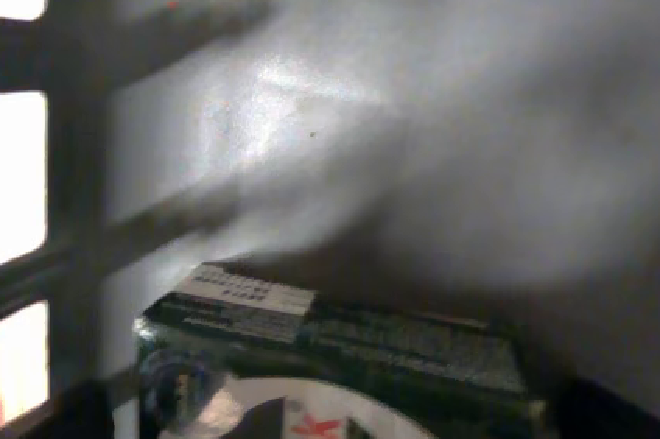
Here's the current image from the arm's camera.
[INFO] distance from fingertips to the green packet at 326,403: 0.8 in.
